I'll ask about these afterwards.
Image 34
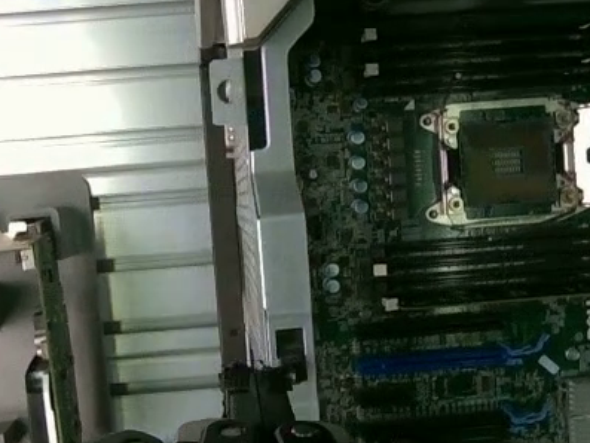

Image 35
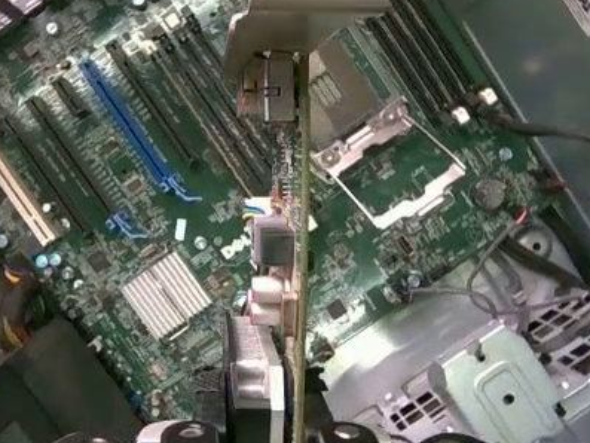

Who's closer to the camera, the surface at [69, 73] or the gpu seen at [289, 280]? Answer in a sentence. Between the surface at [69, 73] and the gpu seen at [289, 280], the lens is nearest to the gpu seen at [289, 280].
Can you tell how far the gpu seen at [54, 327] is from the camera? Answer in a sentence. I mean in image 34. The gpu seen at [54, 327] sits 28.8 centimeters from the camera.
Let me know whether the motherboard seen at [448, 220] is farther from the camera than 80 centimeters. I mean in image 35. nope
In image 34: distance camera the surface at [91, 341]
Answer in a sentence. The surface at [91, 341] lies at roughly 35.6 centimeters from the camera.
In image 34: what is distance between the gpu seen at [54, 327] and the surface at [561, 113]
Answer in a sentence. The 3D distance between the gpu seen at [54, 327] and the surface at [561, 113] comes to 31.8 centimeters.
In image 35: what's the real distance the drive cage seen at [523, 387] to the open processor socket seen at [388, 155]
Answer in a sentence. The 3D distance between the drive cage seen at [523, 387] and the open processor socket seen at [388, 155] comes to 15.6 centimeters.
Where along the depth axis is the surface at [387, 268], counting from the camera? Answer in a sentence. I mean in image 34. The distance from the camera to the surface at [387, 268] is 35.8 centimeters.
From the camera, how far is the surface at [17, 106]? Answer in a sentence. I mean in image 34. The camera depth at the surface at [17, 106] is 34.6 centimeters.
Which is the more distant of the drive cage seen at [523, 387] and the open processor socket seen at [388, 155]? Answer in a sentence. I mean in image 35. Between the drive cage seen at [523, 387] and the open processor socket seen at [388, 155], the object deeper in the scene is the open processor socket.
